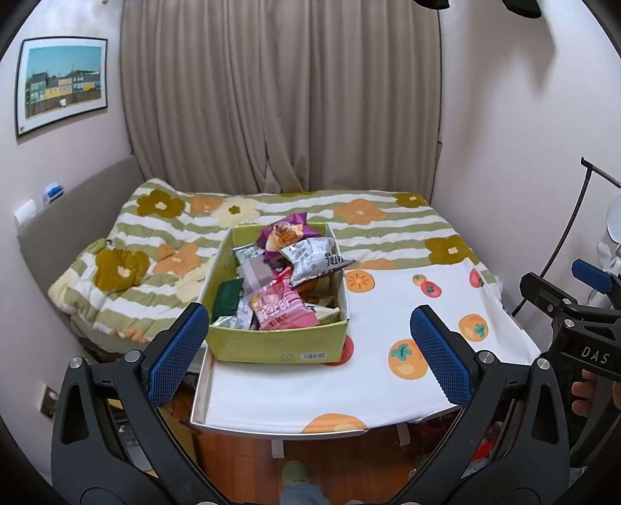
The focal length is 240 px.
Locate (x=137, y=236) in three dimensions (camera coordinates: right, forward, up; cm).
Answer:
(-82.1, 92.0, 0.3)

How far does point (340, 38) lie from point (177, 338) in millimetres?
1573

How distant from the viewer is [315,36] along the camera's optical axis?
1053 mm

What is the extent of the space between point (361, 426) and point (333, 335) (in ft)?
0.532

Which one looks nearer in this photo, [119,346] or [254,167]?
[119,346]

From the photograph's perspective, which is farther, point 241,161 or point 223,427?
point 241,161

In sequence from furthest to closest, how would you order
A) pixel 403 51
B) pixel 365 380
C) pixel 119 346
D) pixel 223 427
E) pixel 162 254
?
pixel 403 51 → pixel 162 254 → pixel 119 346 → pixel 365 380 → pixel 223 427

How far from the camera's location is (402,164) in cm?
153.1

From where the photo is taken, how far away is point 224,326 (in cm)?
37.5

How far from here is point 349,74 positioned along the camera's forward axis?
3.855ft

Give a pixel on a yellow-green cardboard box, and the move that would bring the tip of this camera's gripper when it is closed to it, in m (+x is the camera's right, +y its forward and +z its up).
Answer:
(271,347), offset (-0.062, 0.214, -0.140)

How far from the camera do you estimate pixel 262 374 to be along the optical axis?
36.9cm

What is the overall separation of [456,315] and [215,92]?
1.588m

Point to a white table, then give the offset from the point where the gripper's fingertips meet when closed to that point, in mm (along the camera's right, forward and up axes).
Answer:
(380,388), offset (121, 210, -227)

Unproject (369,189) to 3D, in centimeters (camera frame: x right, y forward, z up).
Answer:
(41.0, 163.5, 33.6)

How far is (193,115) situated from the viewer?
125.9 centimetres

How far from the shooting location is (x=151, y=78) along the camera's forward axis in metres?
1.024

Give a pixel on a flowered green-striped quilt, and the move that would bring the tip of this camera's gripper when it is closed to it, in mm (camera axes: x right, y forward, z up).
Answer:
[163, 248], offset (-659, 790, -18)

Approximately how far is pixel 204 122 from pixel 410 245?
1.400 metres

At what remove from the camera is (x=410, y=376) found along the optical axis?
1.160 feet
